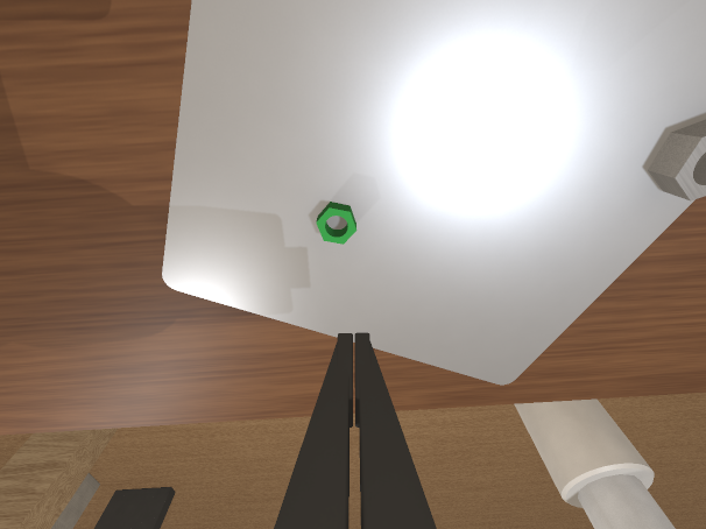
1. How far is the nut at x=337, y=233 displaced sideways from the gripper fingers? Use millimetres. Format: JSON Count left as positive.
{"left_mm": 9}
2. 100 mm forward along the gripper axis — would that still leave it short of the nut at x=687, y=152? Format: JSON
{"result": false}
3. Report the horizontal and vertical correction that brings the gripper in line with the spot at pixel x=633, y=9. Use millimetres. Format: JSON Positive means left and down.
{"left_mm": -119, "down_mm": -124}
